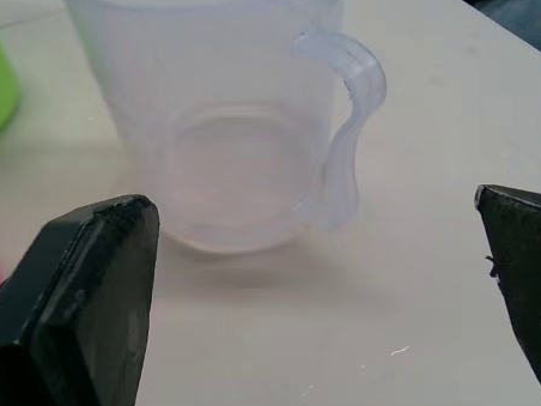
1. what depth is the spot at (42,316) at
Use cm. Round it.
The spot at (42,316) sits about 6 centimetres away.
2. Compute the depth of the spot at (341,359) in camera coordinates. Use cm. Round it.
Roughly 16 centimetres from the viewpoint.
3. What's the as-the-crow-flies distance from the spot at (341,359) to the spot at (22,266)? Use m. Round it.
0.12 metres or so.
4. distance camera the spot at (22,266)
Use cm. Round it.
It's 6 centimetres away.
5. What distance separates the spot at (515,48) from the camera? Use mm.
About 308 millimetres from the camera.
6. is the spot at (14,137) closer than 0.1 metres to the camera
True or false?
false
